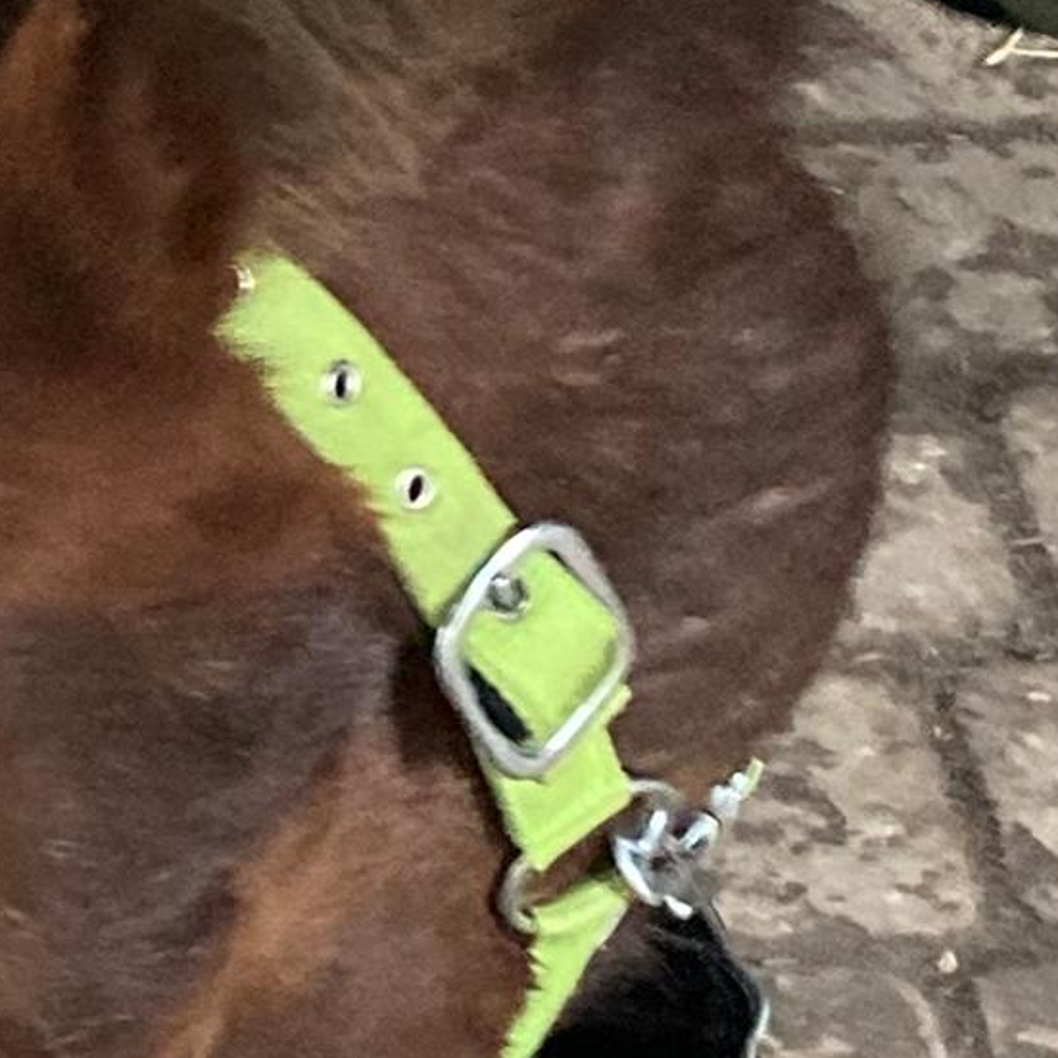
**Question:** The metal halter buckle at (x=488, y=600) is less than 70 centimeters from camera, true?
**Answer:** no

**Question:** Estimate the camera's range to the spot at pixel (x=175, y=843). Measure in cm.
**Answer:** 95.3

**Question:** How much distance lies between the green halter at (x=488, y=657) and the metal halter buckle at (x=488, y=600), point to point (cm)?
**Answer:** 1.6

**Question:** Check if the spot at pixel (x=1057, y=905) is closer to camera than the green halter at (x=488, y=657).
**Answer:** no

